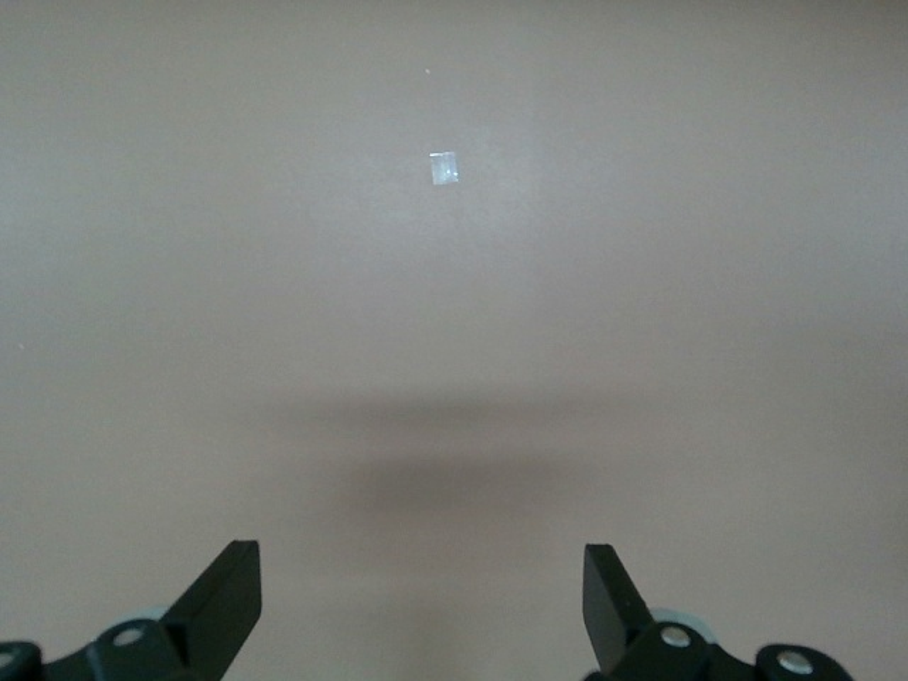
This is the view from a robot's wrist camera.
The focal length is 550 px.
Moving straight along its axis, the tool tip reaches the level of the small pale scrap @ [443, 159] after 0.39 m.
